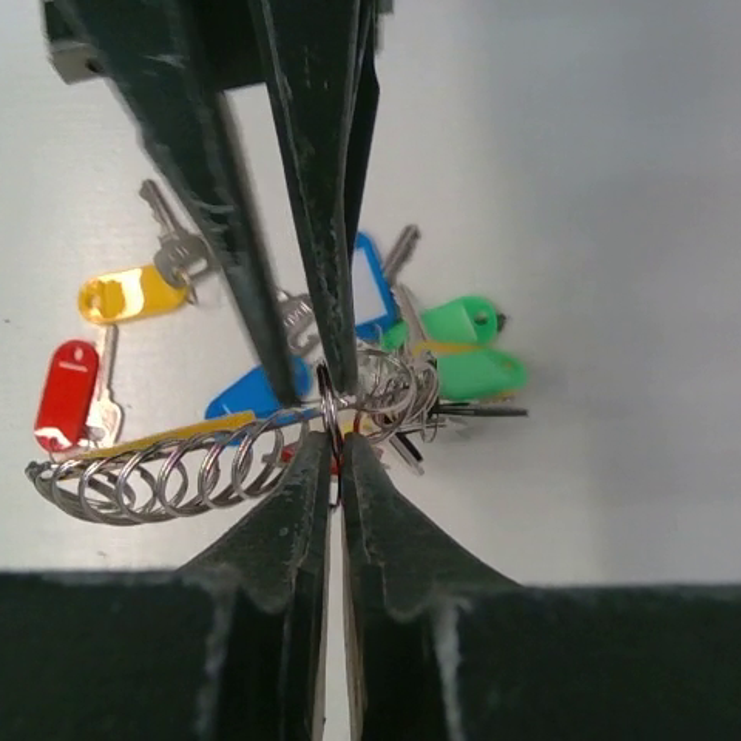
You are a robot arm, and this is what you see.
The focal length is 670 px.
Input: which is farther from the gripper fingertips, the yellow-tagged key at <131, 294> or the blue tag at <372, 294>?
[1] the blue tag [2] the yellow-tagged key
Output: [2] the yellow-tagged key
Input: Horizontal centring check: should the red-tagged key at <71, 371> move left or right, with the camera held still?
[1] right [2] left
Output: [1] right
